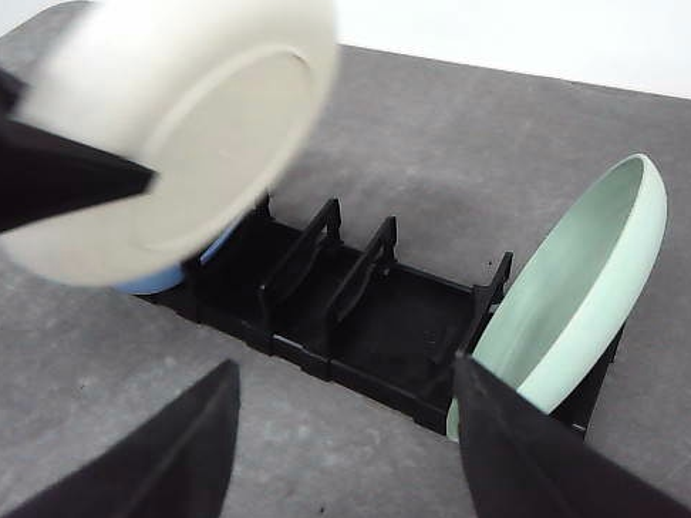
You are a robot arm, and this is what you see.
Prompt: The point at (314, 151) and the point at (134, 514): which of them is farther from the lens?
Response: point at (314, 151)

Prompt: If you measured from the camera, would the point at (404, 224) or the point at (228, 36) be closer?
Response: point at (228, 36)

Prompt: Estimate depth: the point at (479, 426). Give it in centimetres. A rough figure will do. Just the number.
Response: 11

Prompt: What's the distance between the point at (479, 426) and the point at (117, 64), in centimetres? A rough figure will do. Just the number.
Response: 19

